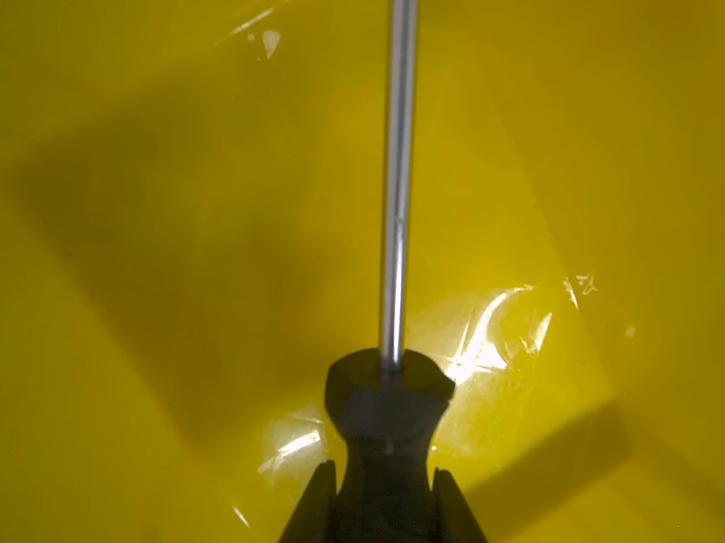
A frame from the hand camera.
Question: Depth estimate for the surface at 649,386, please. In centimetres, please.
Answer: 11.6 cm

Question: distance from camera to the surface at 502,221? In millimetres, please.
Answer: 122 mm

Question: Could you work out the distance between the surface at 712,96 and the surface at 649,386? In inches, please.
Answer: 3.8 in

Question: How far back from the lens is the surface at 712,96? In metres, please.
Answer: 0.066 m

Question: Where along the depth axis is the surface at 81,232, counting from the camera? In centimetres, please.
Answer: 11.2 cm

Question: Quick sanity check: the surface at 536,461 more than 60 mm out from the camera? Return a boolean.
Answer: true

